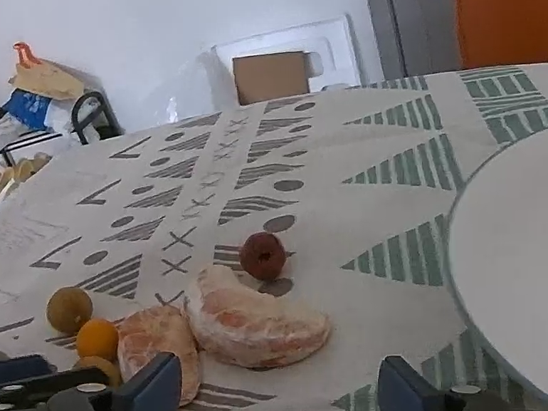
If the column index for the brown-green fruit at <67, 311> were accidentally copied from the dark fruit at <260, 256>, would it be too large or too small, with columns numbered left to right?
Too large
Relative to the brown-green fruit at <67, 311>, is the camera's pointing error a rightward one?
Yes
